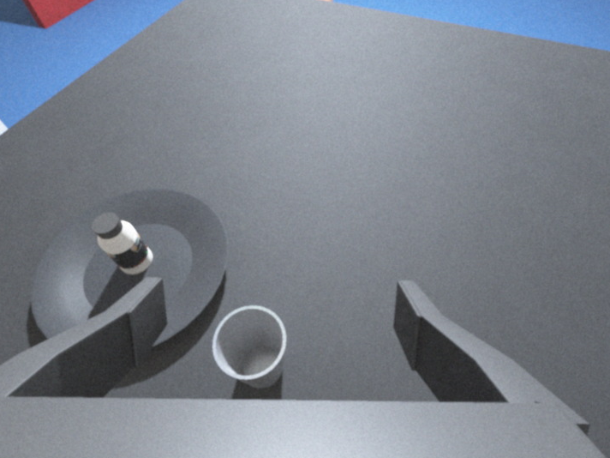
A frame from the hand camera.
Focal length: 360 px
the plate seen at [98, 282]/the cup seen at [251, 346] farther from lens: plate
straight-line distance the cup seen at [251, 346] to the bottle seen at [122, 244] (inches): 7.8
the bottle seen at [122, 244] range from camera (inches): 17.0
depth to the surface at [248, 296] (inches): 18.2
